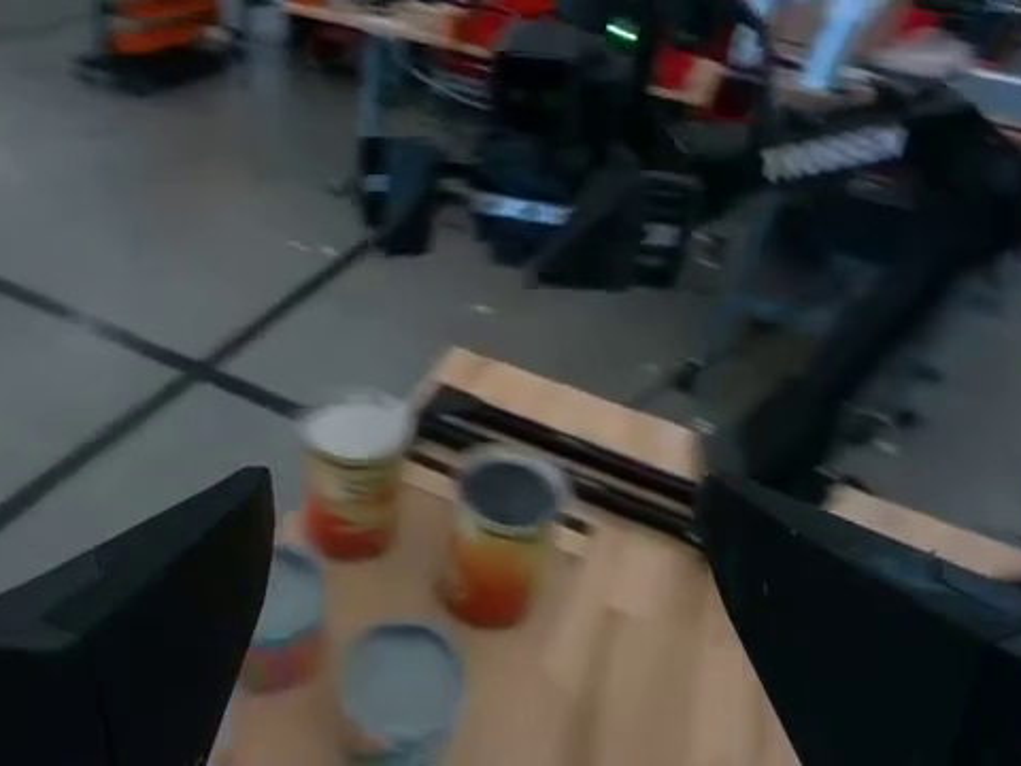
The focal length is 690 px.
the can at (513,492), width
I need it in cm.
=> 5.3 cm.
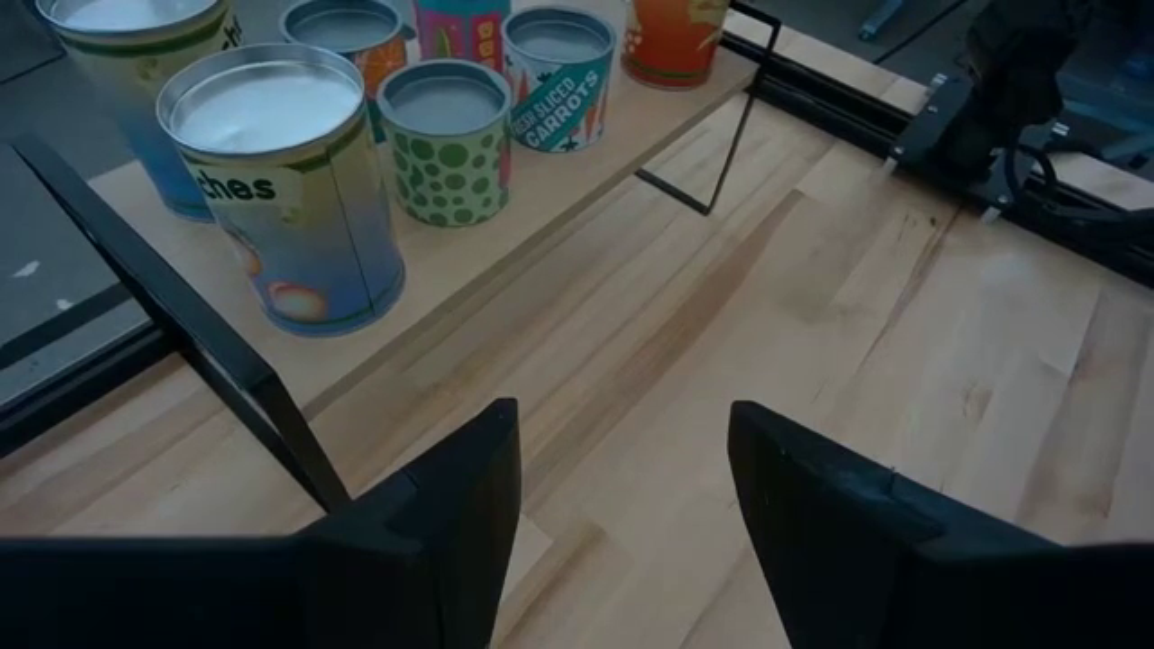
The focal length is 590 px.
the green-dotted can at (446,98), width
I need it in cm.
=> 5.4 cm.
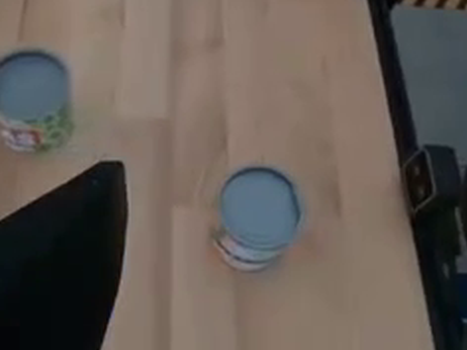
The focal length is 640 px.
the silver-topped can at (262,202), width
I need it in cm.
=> 5.8 cm.
